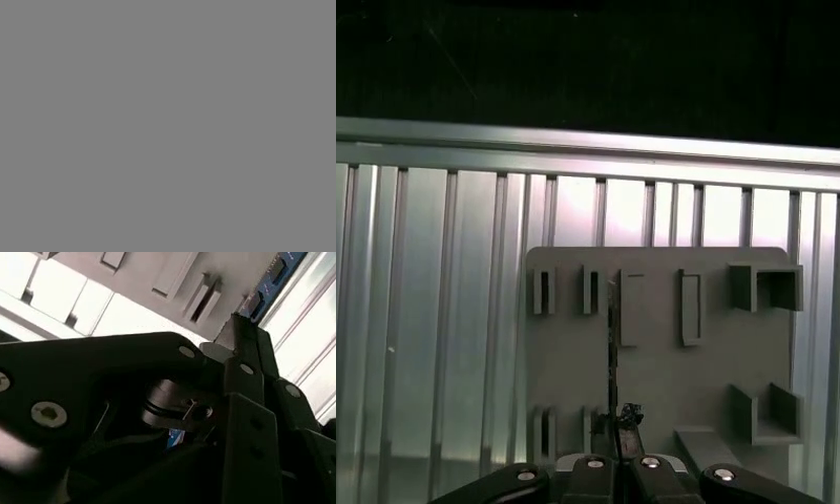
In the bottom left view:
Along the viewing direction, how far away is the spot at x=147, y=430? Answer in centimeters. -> 11.0 centimeters
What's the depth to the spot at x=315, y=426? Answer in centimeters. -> 11.3 centimeters
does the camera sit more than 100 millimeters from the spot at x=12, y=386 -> nope
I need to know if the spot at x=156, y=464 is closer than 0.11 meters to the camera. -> yep
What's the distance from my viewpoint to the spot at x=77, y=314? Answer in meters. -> 0.352 meters
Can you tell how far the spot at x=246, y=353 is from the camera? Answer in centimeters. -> 13.4 centimeters
